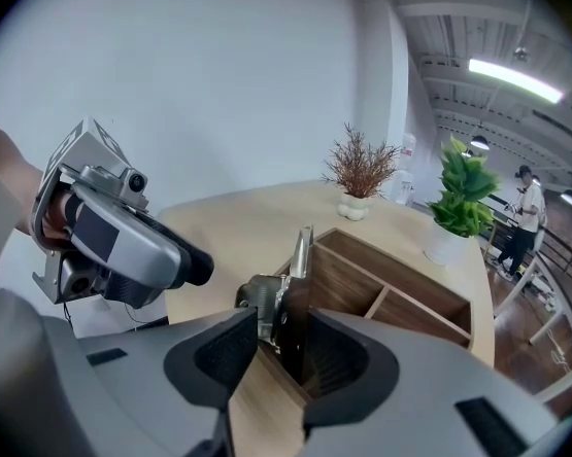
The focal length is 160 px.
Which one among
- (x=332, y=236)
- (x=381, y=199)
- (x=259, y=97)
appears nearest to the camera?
(x=332, y=236)

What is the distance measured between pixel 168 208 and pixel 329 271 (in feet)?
2.26

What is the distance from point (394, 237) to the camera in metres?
0.42

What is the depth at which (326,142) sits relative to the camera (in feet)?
3.31

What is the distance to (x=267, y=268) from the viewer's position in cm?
30.1

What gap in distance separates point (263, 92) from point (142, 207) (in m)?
0.81

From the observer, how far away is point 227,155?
663 mm

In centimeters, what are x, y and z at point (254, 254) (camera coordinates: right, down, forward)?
(-7.1, 5.8, 33.7)

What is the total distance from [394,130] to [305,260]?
1.59m

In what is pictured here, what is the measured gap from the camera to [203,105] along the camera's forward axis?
50.2 cm

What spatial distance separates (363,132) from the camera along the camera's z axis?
1.14 metres

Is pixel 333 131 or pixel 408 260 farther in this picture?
pixel 333 131

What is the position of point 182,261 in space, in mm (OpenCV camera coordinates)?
(-56, 18, 74)

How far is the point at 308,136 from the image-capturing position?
896 millimetres

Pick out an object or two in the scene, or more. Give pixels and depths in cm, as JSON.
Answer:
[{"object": "wooden box", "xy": [387, 285], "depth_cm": 12.2}]

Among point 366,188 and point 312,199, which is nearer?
point 366,188

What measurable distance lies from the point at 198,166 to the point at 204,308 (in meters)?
0.61

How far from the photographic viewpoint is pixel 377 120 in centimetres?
102.8
